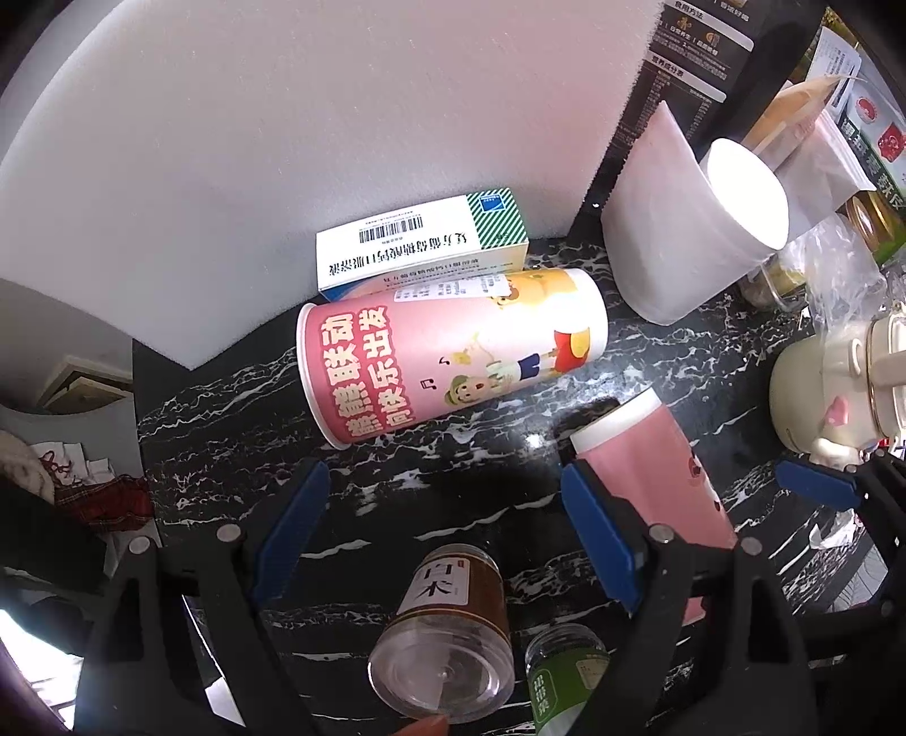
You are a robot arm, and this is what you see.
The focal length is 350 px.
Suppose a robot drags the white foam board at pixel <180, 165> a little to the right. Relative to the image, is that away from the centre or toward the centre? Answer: toward the centre
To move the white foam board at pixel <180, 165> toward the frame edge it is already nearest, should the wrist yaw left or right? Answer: right
